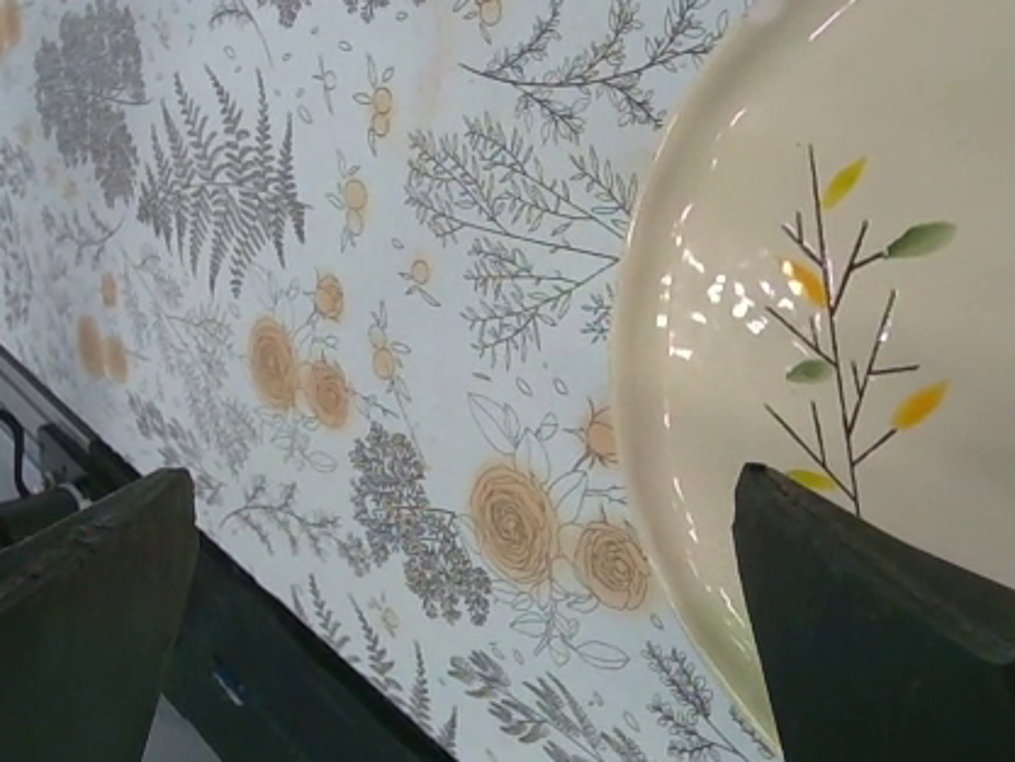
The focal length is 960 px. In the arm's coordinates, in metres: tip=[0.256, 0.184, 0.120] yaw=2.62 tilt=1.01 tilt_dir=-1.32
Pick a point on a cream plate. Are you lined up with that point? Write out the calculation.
Cream plate: at (935, 281)
Going straight down, the gripper lands at: (799, 388)
Gap right in the picture ~ 0.028 m
Gap up in the picture ~ 0.028 m
Picture right, in the arm's axes = (cos(yaw), sin(yaw)) = (cos(2.62), sin(2.62)) = (-0.867, 0.498)
Picture up, in the arm's axes = (-sin(yaw), cos(yaw)) = (-0.498, -0.867)
Move = gap right * picture right + gap up * picture up = 0.028 * (-0.867, 0.498) + 0.028 * (-0.498, -0.867) = (-0.038, -0.010) m
Goal = tip + move = (0.256, 0.184) + (-0.038, -0.010) = (0.218, 0.174) m
Distance to move = sqrt((-0.038)**2 + (-0.010)**2) = 0.039 m
Lined up (within 0.02 m)? 0.039 >= 0.02, so no
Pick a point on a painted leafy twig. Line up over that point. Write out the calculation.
Painted leafy twig: at (821, 276)
Going straight down, the gripper lands at: (799, 388)
Gap right in the picture ~ 0.003 m
Gap up in the picture ~ 0.026 m
Picture right, in the arm's axes = (cos(yaw), sin(yaw)) = (cos(2.62), sin(2.62)) = (-0.867, 0.498)
Picture up, in the arm's axes = (-sin(yaw), cos(yaw)) = (-0.498, -0.867)
Move = gap right * picture right + gap up * picture up = 0.003 * (-0.867, 0.498) + 0.026 * (-0.498, -0.867) = (-0.016, -0.021) m
Goal = tip + move = (0.256, 0.184) + (-0.016, -0.021) = (0.240, 0.163) m
Distance to move = sqrt((-0.016)**2 + (-0.021)**2) = 0.026 m
Lined up before moving (within 0.02 m)? 0.026 >= 0.02, so no
